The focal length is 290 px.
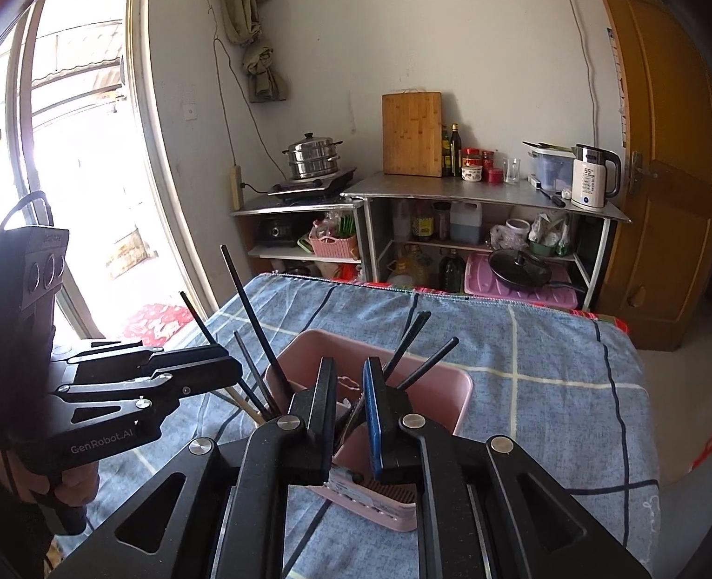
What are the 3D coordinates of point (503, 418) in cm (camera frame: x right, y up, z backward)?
(17.1, -14.6, -27.3)

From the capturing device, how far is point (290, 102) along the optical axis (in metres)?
1.394

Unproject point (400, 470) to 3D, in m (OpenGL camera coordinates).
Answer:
(0.012, -0.047, -0.063)

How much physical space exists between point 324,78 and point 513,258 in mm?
1347

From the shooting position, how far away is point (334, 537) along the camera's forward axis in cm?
19.0

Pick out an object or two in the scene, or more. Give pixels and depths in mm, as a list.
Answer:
- pink basket (333, 246): 1272 mm
- stacked steel steamer pot (314, 160): 1234 mm
- black pan (519, 266): 1079 mm

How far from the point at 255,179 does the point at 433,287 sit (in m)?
1.184

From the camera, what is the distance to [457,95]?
3.583 ft

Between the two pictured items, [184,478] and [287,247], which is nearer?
[184,478]

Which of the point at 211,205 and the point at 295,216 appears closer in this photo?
the point at 211,205

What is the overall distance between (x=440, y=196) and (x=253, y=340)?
83.4 centimetres

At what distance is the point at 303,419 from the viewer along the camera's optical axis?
3.03 inches

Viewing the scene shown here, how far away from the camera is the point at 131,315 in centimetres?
195.1

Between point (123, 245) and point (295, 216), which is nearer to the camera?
point (295, 216)

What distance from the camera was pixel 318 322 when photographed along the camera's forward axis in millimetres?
472

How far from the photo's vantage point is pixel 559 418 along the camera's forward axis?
249 millimetres

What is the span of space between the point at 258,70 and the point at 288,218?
0.930 m

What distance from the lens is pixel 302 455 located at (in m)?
0.066
